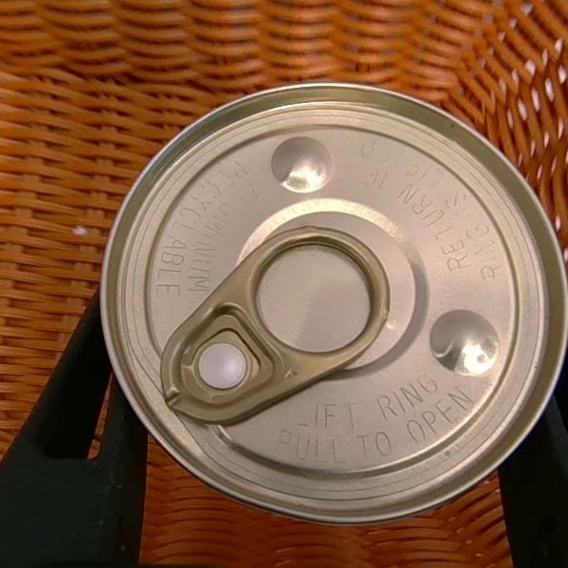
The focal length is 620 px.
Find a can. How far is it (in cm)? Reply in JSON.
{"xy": [334, 302], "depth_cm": 9.5}
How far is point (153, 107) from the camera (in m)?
0.210
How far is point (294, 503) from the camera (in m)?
0.088
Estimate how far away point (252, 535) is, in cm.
15.2
